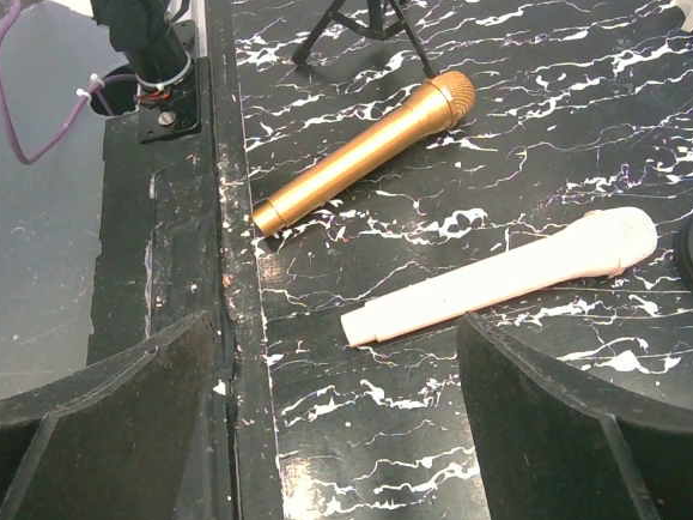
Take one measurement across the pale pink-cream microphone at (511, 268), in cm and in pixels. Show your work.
True span ≈ 23.2 cm
Edges: (341, 317), (655, 228)
Apparent span = √((655 - 341)² + (317 - 228)²) = 326 px
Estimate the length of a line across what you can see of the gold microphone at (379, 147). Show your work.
True span ≈ 23.2 cm
Edges: (263, 235), (469, 80)
Apparent span = √((469 - 263)² + (235 - 80)²) = 258 px
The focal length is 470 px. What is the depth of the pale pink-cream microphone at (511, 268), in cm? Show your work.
Distance from the camera = focal length · true span / apparent span = 470 · 23.2 / 326 = 33.4 cm
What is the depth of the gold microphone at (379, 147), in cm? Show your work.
Distance from the camera = focal length · true span / apparent span = 470 · 23.2 / 258 = 42.3 cm
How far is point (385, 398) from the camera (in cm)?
34.0
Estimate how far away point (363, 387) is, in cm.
34.7
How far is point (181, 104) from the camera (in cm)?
52.7
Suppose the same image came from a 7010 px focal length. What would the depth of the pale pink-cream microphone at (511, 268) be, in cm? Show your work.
Distance from the camera = focal length · true span / apparent span = 7010 · 23.2 / 326 = 498.9 cm
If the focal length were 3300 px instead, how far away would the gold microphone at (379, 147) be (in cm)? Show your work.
Distance from the camera = focal length · true span / apparent span = 3300 · 23.2 / 258 = 296.7 cm
